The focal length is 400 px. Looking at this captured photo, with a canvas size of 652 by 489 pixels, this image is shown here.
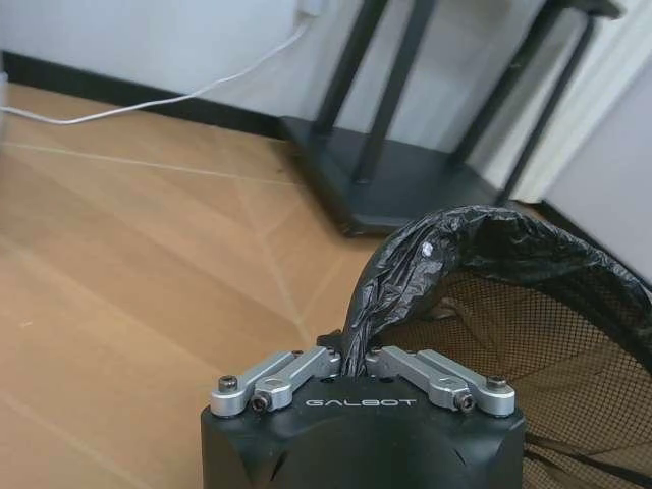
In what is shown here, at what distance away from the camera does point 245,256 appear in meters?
0.662

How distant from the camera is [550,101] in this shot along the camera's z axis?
3.345ft

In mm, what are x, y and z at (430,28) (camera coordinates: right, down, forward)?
(270, -577, 1045)

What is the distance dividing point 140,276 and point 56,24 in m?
0.571

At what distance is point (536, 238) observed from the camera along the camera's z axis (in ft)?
0.784

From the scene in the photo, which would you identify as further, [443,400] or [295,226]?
[295,226]

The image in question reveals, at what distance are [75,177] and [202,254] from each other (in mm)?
246

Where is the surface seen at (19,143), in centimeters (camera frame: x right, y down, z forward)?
(-50.7, -17.4, 65.7)

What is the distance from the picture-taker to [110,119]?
82.2 cm

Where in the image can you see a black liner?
(479,246)

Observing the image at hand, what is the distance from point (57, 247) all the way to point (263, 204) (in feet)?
1.228

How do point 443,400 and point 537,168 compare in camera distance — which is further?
point 537,168

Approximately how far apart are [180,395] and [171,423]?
0.033 m

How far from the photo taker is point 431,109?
4.039ft

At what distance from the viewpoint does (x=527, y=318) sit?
0.864 feet

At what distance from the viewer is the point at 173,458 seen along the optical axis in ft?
1.261

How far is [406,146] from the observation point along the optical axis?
3.975ft

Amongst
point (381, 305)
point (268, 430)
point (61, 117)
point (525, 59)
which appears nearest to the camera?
point (268, 430)
